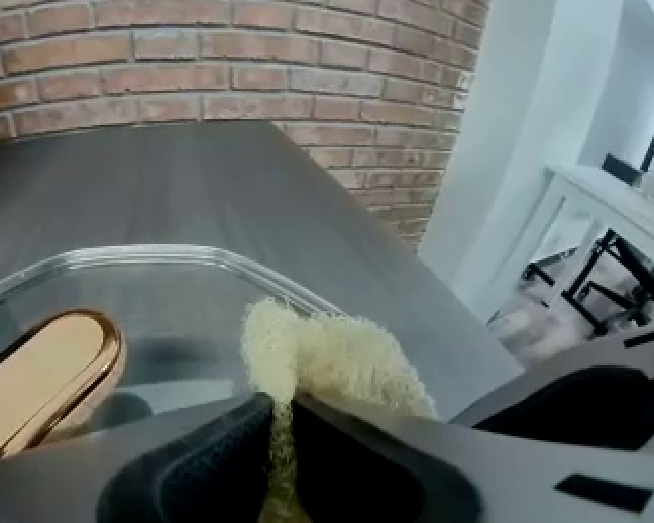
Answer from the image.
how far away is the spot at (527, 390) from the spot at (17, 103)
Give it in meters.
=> Roughly 0.749 m
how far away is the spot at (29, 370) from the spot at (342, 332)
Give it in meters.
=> Roughly 0.113 m
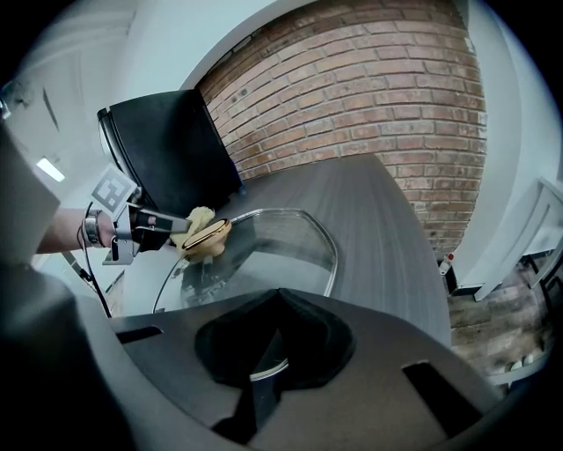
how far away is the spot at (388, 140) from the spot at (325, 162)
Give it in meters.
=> Roughly 0.279 m
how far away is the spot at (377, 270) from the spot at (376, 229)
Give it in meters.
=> Roughly 0.065 m
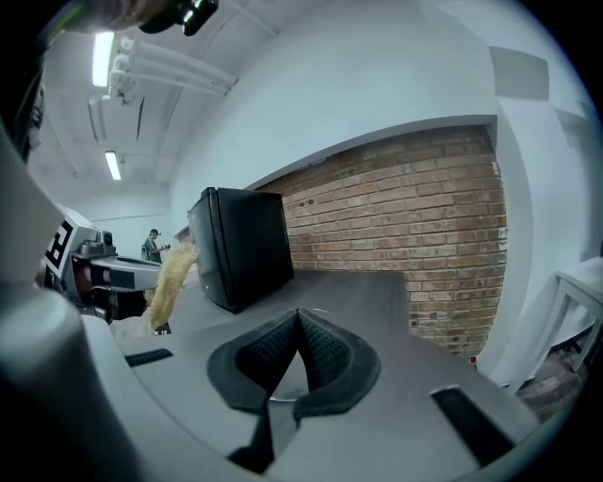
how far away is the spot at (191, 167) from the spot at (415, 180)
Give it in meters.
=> Roughly 2.668 m
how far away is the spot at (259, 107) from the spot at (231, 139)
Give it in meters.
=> Roughly 0.413 m
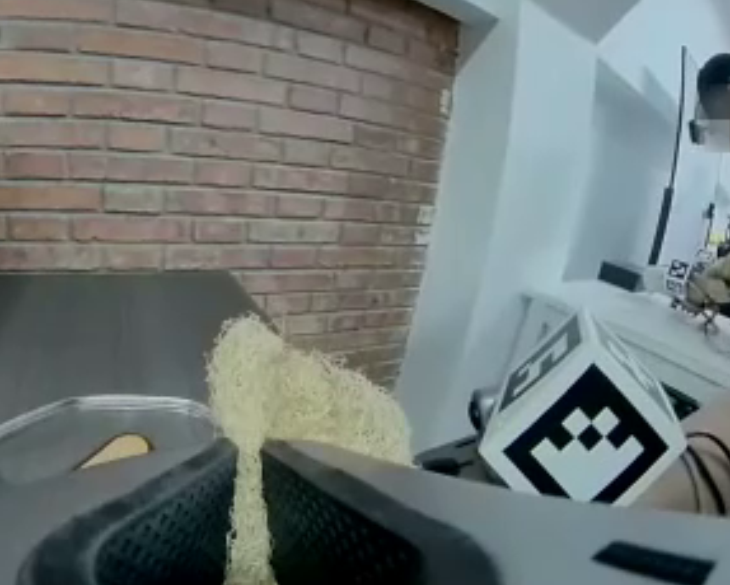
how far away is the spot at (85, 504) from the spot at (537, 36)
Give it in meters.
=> Roughly 1.162 m
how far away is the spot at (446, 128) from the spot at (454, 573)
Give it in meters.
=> Roughly 1.102 m
